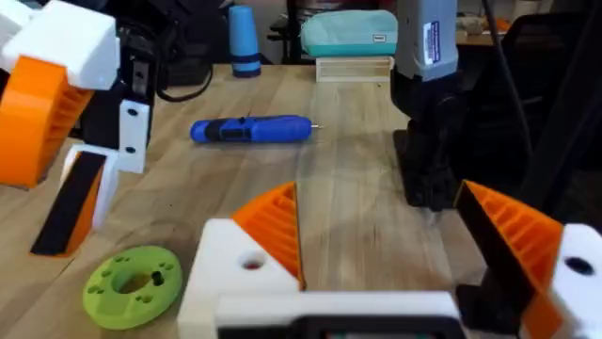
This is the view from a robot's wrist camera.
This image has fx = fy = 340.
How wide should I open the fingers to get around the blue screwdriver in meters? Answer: 0.041 meters
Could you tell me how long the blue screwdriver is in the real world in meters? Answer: 0.204 meters
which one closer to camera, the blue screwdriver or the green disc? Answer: The green disc
